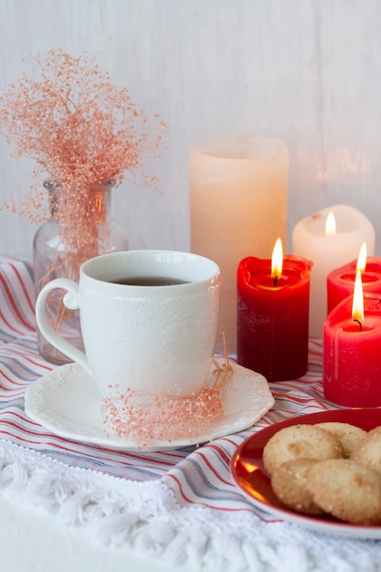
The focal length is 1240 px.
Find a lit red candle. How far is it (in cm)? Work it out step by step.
Location: (273, 314)
Endpoints: (273, 380), (277, 241)
Apparent size = √((277 - 273)² + (380 - 241)²) = 139 px
Real size ≈ 9.6 cm
Depth = focal length × real size / apparent size = 1240 × 9.6 / 139 = 85.6 cm
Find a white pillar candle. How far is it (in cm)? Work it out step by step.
Location: (237, 208)
Endpoints: (227, 349), (244, 137)
Apparent size = √((244 - 227)² + (349 - 137)²) = 213 px
Real size ≈ 15.7 cm
Depth = focal length × real size / apparent size = 1240 × 15.7 / 213 = 91.4 cm
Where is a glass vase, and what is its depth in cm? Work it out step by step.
Location: (71, 255)
Endpoints: (46, 359), (89, 185)
Apparent size = √((89 - 46)² + (359 - 185)²) = 179 px
Real size ≈ 12.7 cm
Depth = focal length × real size / apparent size = 1240 × 12.7 / 179 = 88.0 cm
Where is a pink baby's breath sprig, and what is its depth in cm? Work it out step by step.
Location: (166, 411)
Endpoints: (105, 427), (222, 397)
Apparent size = √((222 - 105)² + (427 - 397)²) = 121 px
Real size ≈ 7.3 cm
Depth = focal length × real size / apparent size = 1240 × 7.3 / 121 = 74.8 cm
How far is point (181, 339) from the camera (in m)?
0.76
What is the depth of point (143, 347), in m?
0.75
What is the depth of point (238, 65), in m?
1.01
